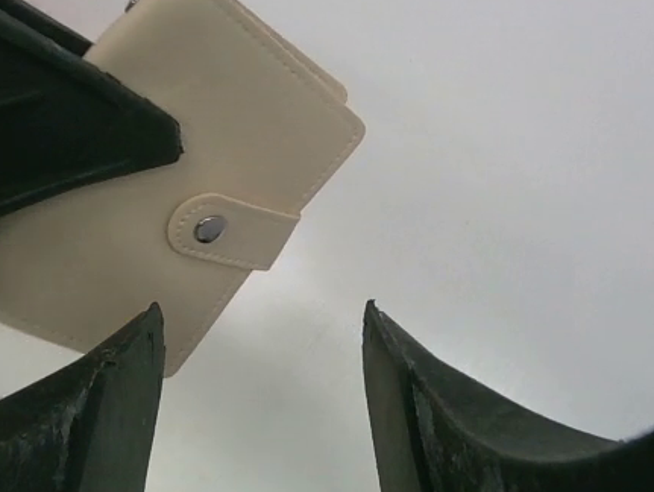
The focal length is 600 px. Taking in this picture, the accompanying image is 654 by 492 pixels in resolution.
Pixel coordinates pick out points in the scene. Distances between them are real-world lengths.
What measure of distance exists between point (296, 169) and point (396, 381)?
0.090m

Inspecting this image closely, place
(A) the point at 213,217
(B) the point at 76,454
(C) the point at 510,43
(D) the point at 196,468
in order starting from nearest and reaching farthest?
1. (B) the point at 76,454
2. (A) the point at 213,217
3. (D) the point at 196,468
4. (C) the point at 510,43

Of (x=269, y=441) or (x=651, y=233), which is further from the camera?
(x=651, y=233)

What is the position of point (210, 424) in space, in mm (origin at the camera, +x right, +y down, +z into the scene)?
(-87, 132, 436)

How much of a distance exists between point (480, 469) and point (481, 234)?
0.429m

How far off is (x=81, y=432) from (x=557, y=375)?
16.96 inches

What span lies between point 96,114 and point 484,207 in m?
0.387

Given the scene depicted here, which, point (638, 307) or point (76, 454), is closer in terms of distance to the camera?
point (76, 454)

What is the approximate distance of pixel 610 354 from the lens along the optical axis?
462 millimetres

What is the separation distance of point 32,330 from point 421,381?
0.114m

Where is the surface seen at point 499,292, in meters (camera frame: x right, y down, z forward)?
(0.132, 0.036, 0.468)

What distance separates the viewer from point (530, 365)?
457mm

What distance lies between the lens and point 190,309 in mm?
184

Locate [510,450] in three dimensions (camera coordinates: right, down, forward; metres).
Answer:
(0.020, 0.023, 0.067)

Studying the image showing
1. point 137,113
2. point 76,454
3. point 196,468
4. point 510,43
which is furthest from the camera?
point 510,43

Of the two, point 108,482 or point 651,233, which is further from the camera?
point 651,233

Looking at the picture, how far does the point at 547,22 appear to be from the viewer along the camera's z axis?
0.520 metres

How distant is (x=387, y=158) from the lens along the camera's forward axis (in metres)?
0.486

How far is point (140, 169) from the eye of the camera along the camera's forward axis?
15.1 centimetres

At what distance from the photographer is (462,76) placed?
505 mm

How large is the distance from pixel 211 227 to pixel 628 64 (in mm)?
471

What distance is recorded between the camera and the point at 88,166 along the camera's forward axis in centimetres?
14.3

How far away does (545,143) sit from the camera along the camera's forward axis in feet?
1.628
